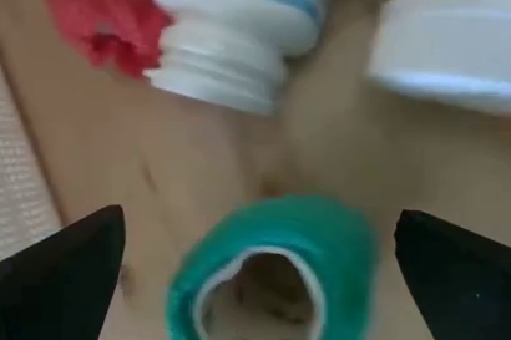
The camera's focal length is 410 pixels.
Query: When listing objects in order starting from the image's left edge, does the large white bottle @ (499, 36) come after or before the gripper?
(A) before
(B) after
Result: B
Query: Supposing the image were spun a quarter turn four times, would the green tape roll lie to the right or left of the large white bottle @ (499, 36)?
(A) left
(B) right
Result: A
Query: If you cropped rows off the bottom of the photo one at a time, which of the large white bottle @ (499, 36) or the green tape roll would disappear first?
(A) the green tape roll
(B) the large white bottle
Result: A
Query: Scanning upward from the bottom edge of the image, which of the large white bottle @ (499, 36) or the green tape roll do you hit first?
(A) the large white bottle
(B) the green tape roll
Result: B
